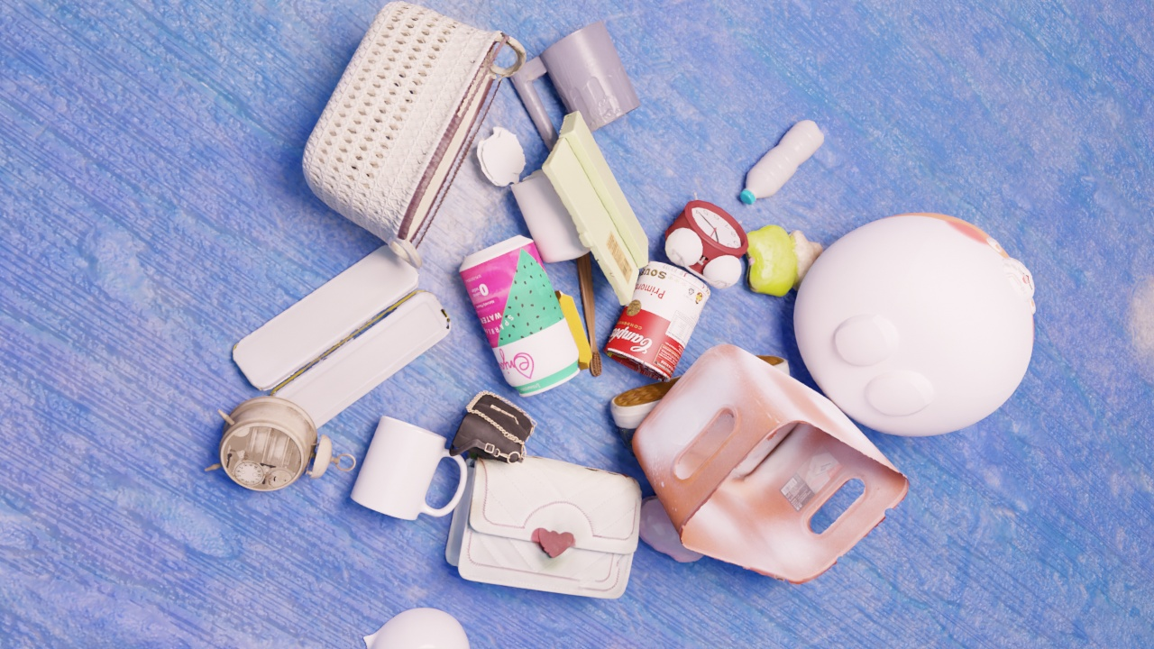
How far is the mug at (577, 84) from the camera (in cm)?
95.6
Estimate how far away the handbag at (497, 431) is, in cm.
89.5
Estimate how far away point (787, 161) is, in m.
1.032
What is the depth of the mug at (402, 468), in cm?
88.5
